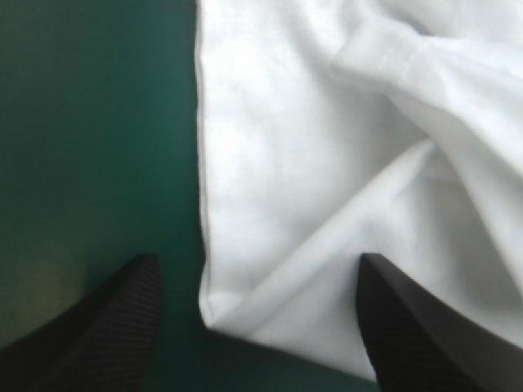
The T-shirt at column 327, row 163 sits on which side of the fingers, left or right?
Right

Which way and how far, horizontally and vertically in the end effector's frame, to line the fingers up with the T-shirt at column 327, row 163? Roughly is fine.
0.02 metres to the right and 0.03 metres up

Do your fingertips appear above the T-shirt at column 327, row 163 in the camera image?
No

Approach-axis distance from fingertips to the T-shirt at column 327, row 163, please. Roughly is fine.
0.02 metres

